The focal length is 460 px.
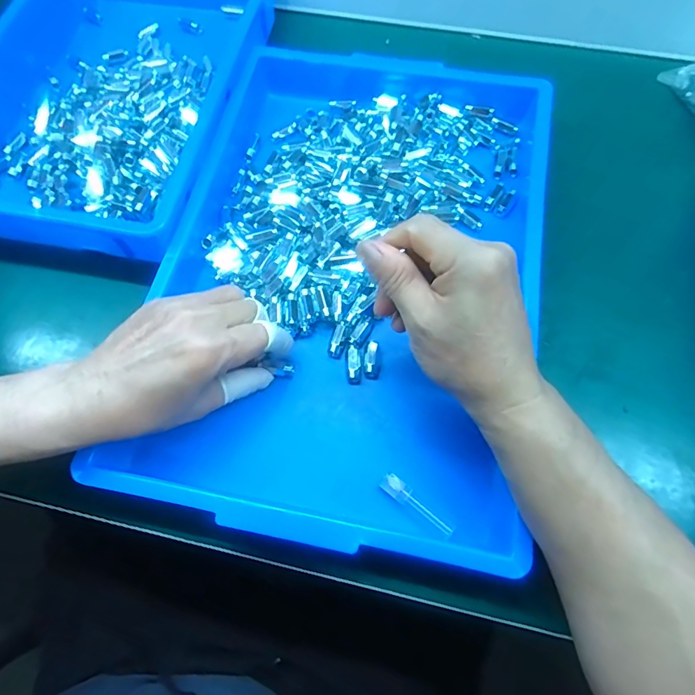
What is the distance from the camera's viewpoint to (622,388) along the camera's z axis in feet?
1.180

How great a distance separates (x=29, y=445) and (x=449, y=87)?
1.484 feet

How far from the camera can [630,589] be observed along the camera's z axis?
237 mm

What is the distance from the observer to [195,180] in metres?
0.380

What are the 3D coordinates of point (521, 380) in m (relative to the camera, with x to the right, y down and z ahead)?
(0.096, 0.018, 0.251)

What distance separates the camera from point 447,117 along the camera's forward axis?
1.449 ft

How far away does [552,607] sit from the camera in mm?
278

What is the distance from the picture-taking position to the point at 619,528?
9.36 inches

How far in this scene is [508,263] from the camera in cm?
24.6

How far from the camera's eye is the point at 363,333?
0.365 m

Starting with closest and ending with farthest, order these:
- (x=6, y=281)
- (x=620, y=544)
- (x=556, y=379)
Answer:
1. (x=620, y=544)
2. (x=556, y=379)
3. (x=6, y=281)

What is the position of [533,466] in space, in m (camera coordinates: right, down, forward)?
(0.101, 0.065, 0.248)

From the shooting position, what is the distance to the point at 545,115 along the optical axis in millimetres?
412

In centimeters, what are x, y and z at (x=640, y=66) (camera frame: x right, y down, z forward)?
(31.2, -30.0, 48.8)

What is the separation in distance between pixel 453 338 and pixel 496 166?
257mm

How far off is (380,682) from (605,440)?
13.06 inches

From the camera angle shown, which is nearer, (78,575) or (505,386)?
(505,386)

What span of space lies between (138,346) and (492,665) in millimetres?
502

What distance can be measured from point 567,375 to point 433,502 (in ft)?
0.480

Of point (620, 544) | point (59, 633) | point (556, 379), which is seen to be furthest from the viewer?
point (59, 633)

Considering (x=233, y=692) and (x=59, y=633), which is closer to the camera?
(x=233, y=692)

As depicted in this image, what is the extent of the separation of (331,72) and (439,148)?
0.452ft

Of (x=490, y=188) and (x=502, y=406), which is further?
(x=490, y=188)
